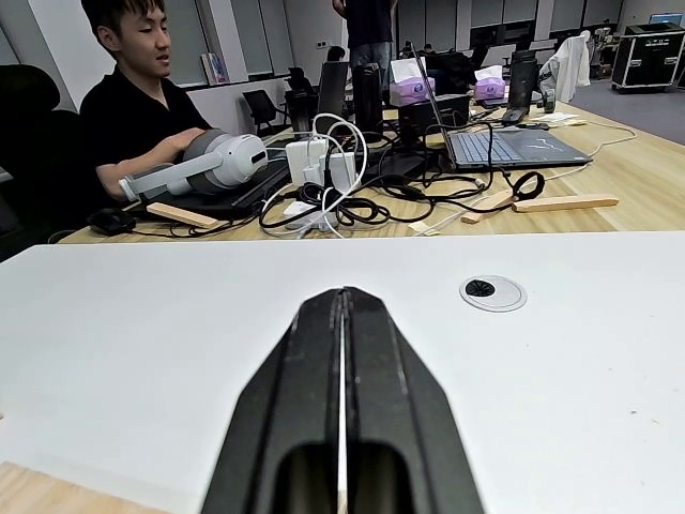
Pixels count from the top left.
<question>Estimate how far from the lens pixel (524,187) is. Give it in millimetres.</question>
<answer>About 512 mm from the camera.</answer>
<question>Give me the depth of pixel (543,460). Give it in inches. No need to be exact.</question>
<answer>About 7 in from the camera.</answer>
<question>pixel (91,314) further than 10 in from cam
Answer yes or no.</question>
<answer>Yes</answer>
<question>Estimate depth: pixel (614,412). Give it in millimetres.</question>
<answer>Roughly 193 mm.</answer>
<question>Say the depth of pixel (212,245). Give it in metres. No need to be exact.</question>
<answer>0.47 m.</answer>
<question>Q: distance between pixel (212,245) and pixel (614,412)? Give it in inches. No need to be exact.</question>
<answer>That's roughly 18 in.</answer>
